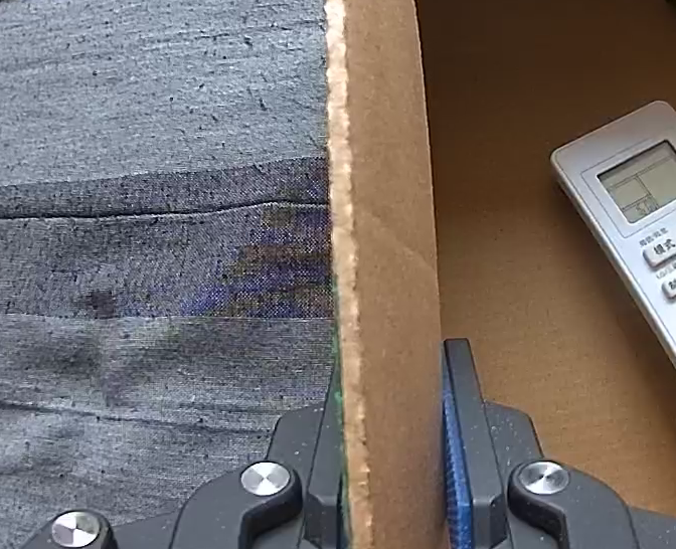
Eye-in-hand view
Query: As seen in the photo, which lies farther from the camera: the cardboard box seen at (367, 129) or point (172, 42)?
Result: point (172, 42)
